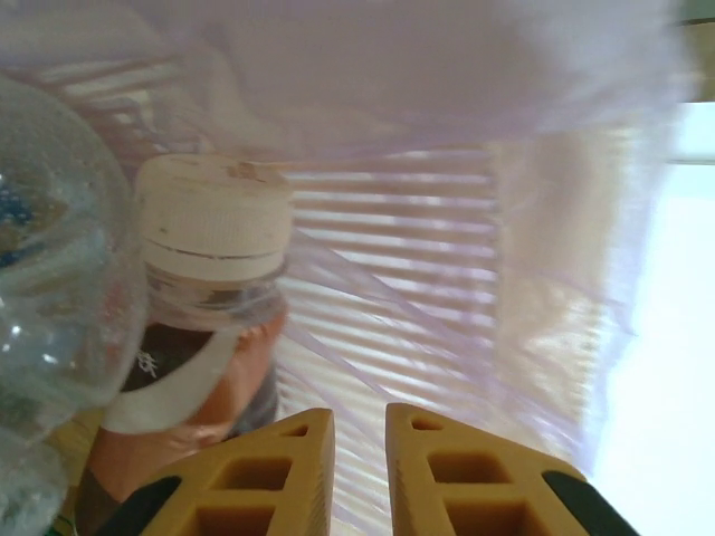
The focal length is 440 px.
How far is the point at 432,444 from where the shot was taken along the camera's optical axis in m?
0.07

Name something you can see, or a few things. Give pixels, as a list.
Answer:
- white-capped orange-red bottle (207, 280)
- mesh wall (402, 257)
- clear bottle (45, 290)

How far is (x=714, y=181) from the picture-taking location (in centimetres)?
29.5

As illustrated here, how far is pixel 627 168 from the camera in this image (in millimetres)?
318

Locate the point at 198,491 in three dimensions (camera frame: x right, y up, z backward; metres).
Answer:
(-0.022, -0.032, -0.060)

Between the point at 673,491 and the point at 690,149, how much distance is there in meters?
0.29

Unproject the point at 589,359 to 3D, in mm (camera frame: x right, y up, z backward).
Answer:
(199, -79, -364)

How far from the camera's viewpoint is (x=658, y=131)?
11.81 inches

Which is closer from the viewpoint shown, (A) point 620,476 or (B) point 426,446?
(B) point 426,446

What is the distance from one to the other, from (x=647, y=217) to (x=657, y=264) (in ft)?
0.12

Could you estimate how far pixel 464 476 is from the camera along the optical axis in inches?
2.86

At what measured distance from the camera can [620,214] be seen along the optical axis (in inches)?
13.05

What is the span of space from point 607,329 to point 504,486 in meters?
0.35

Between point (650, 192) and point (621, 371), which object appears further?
point (621, 371)

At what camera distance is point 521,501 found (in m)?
0.06

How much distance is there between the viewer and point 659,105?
0.29 m

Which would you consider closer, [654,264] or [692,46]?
[692,46]

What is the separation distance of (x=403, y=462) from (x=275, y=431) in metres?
0.03
